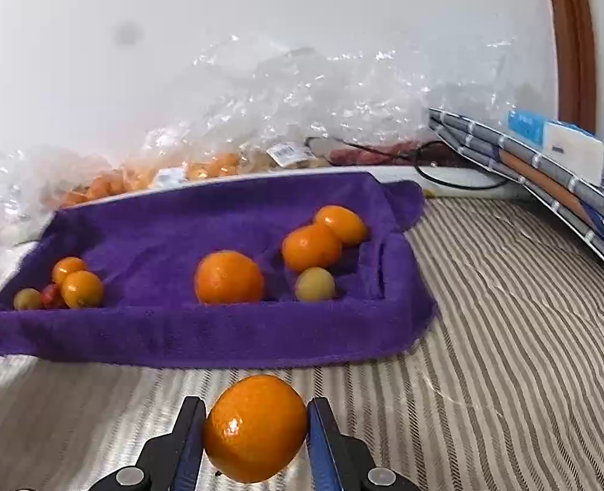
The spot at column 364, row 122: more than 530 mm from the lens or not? No
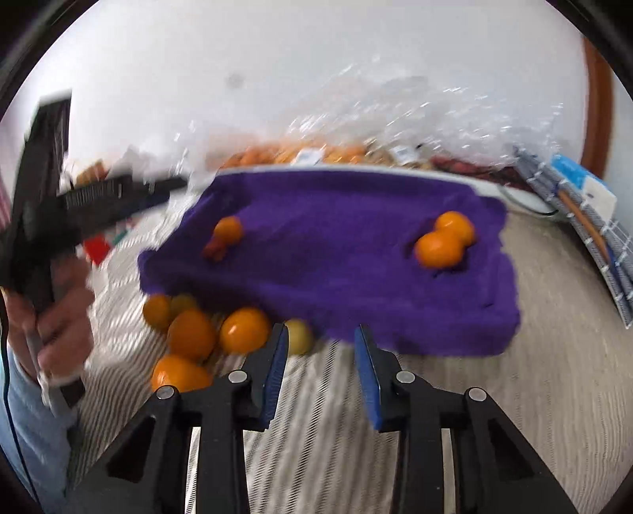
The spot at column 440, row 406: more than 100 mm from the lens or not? No
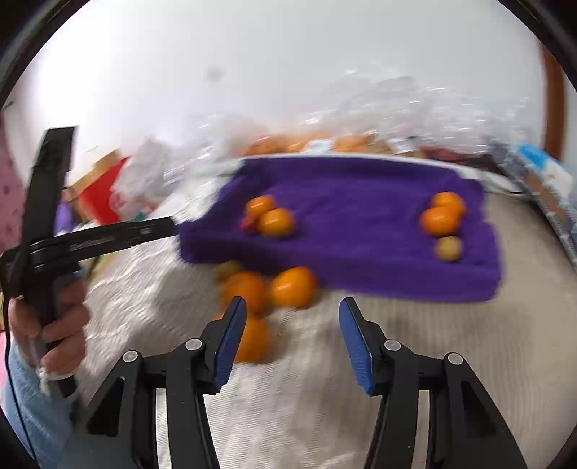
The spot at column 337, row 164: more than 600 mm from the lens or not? No
